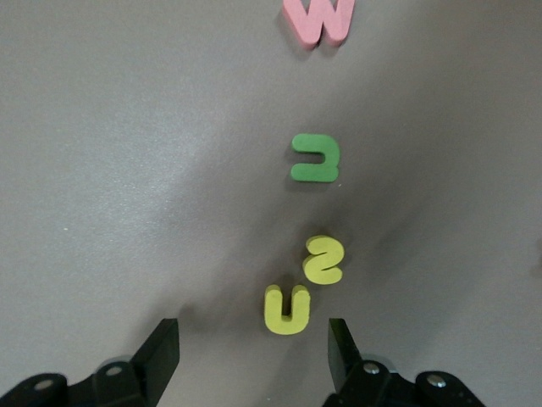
| point (295, 271) z-depth (cm) | 17.4 |
| point (9, 158) to point (295, 271) dist (cm) | 15.0 |
| point (11, 275) depth from viewpoint (cm) | 15.9 |
| point (190, 96) vs point (521, 337) nearer camera | point (190, 96) |
